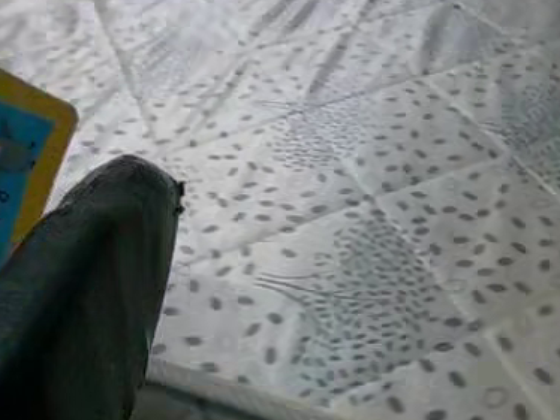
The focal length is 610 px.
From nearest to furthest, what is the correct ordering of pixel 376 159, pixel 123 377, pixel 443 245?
pixel 123 377, pixel 443 245, pixel 376 159

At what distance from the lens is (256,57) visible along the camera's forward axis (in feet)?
1.614

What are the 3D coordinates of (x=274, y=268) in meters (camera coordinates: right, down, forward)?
(-0.002, 0.031, 0.328)

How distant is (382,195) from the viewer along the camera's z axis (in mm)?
360

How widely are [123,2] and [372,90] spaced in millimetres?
300

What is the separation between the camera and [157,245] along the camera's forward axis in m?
0.093

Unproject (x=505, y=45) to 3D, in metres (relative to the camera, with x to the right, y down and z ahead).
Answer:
(0.182, -0.132, 0.472)

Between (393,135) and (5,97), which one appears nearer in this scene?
(5,97)

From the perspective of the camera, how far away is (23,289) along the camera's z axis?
0.213 ft

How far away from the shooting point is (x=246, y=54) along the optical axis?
498mm

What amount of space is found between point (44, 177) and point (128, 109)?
0.662 feet

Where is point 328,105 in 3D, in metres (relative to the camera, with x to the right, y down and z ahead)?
(0.035, -0.075, 0.433)

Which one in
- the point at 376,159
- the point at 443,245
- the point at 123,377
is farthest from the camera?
the point at 376,159

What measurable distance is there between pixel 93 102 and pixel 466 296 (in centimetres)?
31.6

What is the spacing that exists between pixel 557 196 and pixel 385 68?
0.568 feet

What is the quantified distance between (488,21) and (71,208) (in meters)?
0.494

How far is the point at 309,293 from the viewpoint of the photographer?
1.030 feet

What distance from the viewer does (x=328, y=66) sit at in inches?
18.52

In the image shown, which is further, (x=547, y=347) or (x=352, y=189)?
(x=352, y=189)

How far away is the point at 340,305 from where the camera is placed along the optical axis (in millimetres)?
306

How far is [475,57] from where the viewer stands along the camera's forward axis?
0.462m

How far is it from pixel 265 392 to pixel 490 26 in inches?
14.52

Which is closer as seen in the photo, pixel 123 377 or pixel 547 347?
pixel 123 377
